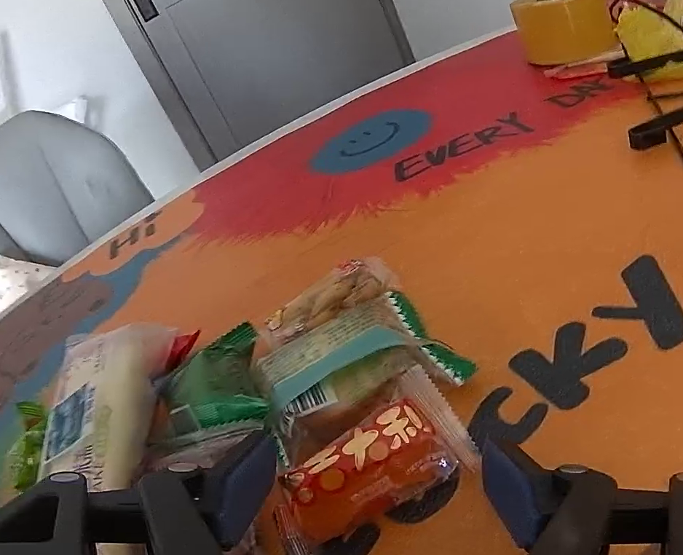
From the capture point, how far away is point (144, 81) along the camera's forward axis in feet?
5.547

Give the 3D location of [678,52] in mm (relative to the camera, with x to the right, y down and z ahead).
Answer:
(223, -156, 292)

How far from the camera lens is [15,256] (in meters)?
0.825

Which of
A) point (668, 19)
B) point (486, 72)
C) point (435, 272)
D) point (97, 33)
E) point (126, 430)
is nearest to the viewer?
point (126, 430)

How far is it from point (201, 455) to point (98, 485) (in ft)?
0.124

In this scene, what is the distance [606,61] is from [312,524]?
1.230 feet

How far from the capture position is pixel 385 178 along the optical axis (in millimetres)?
336

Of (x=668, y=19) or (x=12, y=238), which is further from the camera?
(x=12, y=238)

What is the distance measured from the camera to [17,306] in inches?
18.75

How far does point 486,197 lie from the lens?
0.907 ft

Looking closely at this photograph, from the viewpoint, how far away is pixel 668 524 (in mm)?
67

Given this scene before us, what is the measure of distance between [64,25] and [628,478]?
193.4 cm

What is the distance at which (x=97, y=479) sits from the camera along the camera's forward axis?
15.9cm

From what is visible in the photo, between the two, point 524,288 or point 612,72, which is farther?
point 612,72

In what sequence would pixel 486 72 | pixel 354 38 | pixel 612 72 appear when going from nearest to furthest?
pixel 612 72
pixel 486 72
pixel 354 38

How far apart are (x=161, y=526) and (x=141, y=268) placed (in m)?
0.347

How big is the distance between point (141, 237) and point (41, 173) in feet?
1.843

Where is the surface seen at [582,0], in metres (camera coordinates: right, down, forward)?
(0.179, -0.215, 0.348)

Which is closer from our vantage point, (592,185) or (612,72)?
(592,185)

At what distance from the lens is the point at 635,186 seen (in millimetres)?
233

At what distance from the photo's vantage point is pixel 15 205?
2.723 feet

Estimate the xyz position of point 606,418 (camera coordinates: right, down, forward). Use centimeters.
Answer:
(8.4, 4.4, 15.4)

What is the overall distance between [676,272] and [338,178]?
235 mm
